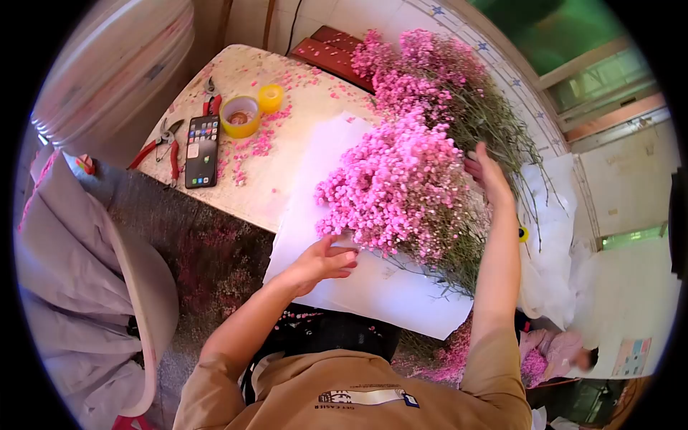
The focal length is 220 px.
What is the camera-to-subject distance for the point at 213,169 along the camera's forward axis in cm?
38.3

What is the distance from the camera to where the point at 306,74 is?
1.687 ft

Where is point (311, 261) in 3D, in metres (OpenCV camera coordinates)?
(-0.065, 0.061, 0.351)

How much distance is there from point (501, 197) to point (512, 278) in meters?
0.158

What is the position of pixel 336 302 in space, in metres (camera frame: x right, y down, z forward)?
(-0.035, 0.185, 0.496)

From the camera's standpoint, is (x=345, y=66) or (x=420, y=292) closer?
(x=420, y=292)

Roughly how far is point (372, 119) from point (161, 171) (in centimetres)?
55.7

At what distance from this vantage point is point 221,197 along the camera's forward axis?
39.5 cm

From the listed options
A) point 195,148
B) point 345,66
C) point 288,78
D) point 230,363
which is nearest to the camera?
point 230,363

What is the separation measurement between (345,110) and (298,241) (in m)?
0.365

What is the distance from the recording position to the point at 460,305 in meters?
0.554

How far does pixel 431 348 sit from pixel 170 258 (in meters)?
1.547

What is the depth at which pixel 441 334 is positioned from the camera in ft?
1.975

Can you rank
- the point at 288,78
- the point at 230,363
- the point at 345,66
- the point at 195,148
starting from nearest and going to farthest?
1. the point at 230,363
2. the point at 195,148
3. the point at 288,78
4. the point at 345,66

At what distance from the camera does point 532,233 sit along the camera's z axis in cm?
74.6

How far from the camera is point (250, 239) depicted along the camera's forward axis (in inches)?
35.85

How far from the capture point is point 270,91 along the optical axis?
16.76 inches

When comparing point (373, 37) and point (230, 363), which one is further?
point (373, 37)

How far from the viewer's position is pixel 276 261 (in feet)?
1.421

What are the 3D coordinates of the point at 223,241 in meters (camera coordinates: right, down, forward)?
(-0.580, 0.083, 0.881)

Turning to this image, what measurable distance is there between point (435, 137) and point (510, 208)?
7.93 inches

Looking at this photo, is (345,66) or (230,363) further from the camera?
(345,66)

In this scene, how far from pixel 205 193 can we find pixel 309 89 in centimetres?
37.9
